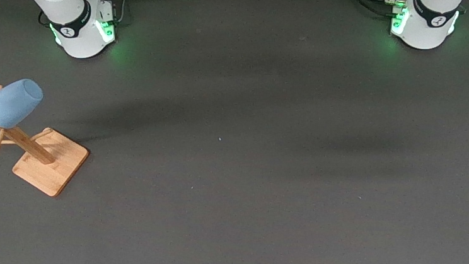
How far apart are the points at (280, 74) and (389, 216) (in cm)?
50.4
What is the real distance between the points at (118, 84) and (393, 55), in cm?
82.1
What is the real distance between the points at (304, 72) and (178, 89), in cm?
37.4
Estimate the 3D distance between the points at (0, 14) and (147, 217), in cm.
88.0
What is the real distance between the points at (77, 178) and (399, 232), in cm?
86.4
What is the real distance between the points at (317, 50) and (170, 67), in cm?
44.6
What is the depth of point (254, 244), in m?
1.046
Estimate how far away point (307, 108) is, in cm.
117.4
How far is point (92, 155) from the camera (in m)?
1.151
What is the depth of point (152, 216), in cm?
108.3
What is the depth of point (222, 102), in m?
1.192
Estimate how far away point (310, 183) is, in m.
1.094
